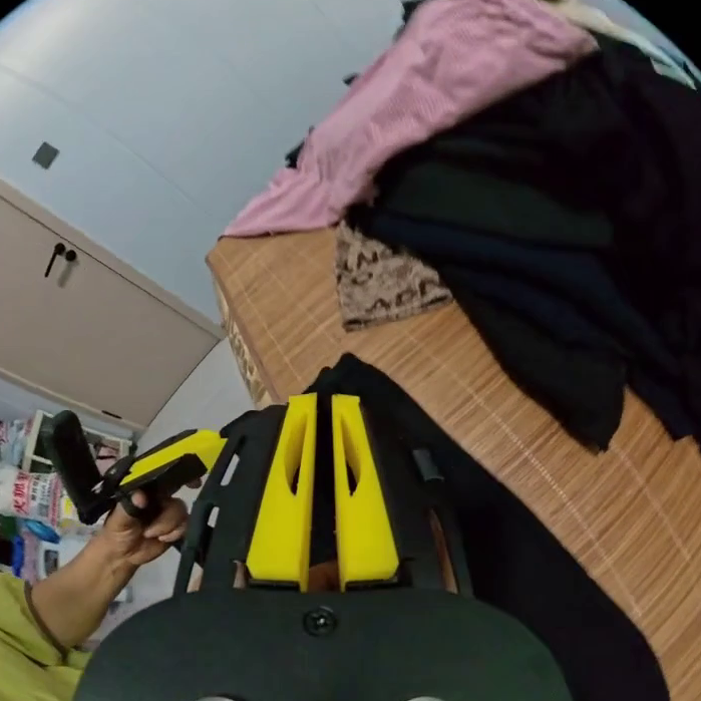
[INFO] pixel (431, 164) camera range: 44 cm.
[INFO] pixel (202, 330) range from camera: 246 cm.
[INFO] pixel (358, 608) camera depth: 4 cm.
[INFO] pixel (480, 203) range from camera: 38 cm.
